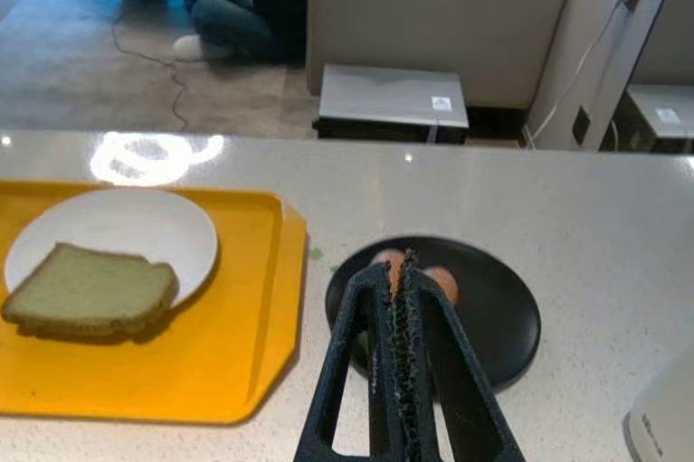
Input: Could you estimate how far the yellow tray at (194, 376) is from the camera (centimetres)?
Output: 51.8 cm
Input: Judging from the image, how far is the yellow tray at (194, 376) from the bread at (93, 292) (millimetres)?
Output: 124 mm
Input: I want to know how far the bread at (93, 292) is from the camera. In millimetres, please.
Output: 534 mm
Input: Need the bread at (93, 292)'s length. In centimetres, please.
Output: 14.1 cm
